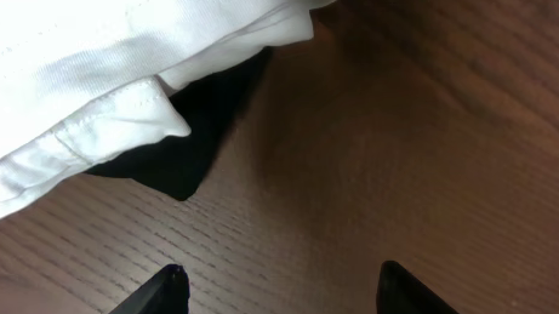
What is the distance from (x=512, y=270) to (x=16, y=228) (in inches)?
10.16

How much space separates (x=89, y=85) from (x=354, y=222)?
5.78 inches

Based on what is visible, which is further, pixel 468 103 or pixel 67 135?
pixel 468 103

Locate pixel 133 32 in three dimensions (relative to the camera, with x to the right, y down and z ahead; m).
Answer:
(-0.039, -0.034, 0.104)

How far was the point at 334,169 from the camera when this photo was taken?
20.6 centimetres

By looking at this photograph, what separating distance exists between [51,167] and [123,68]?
0.163ft

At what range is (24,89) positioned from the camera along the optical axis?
0.10 metres

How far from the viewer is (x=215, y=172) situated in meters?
0.20

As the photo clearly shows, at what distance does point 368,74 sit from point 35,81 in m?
0.15

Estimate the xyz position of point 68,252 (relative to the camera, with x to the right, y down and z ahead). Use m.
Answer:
(-0.106, 0.048, 0.197)

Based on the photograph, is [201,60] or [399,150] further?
[399,150]

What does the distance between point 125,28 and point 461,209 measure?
18.5 centimetres

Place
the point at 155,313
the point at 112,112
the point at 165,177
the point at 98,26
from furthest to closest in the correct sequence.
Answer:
the point at 165,177
the point at 112,112
the point at 98,26
the point at 155,313

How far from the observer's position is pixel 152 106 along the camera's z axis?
0.12 meters

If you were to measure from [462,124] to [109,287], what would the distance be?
0.662 feet

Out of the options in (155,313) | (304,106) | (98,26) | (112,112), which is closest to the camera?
(155,313)

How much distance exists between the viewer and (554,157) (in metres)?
0.21

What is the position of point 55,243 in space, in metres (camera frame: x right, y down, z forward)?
(-0.113, 0.043, 0.196)

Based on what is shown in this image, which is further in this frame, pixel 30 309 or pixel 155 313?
pixel 30 309

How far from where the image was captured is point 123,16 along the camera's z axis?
0.335 feet

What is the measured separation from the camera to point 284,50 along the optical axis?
0.20 meters

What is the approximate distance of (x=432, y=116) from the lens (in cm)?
21.0

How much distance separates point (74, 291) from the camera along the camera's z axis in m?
0.20
